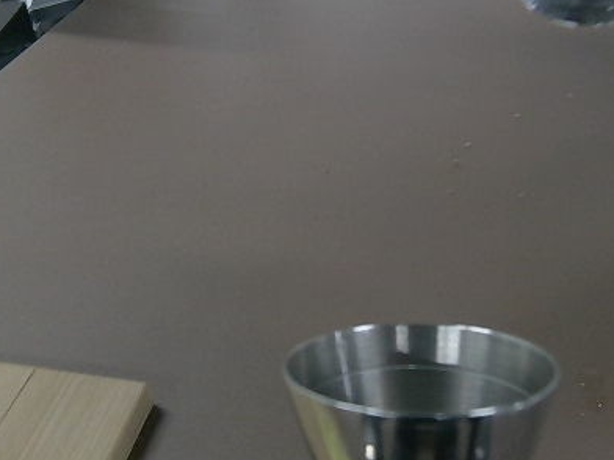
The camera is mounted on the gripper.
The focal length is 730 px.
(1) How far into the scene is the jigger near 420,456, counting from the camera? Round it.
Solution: About 11 cm.
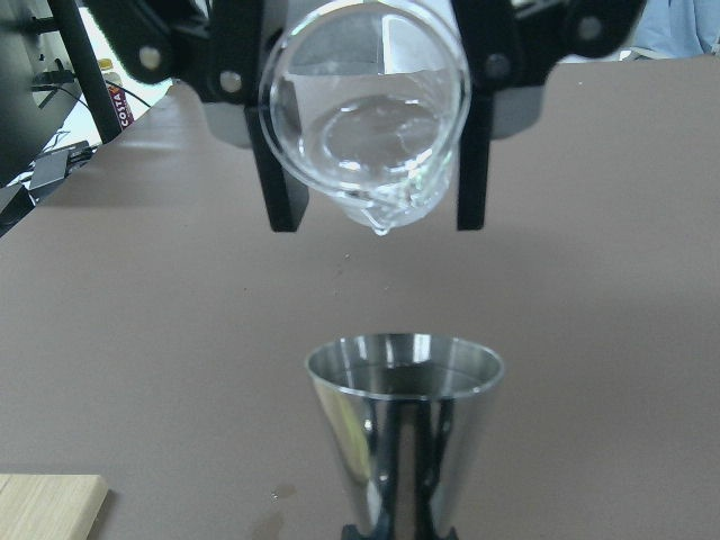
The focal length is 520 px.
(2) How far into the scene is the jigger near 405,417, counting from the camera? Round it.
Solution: About 10 cm.
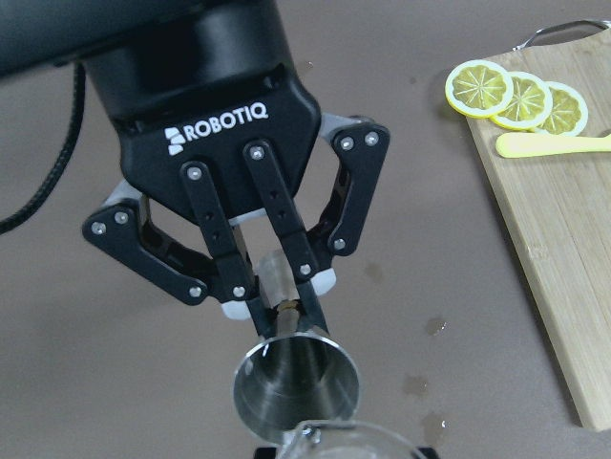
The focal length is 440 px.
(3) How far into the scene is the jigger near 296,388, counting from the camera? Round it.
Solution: About 19 cm.
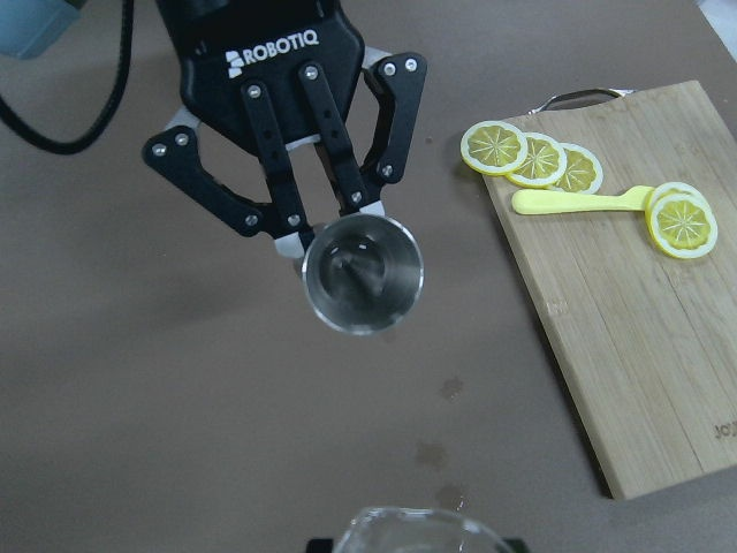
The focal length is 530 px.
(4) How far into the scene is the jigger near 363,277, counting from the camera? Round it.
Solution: About 24 cm.
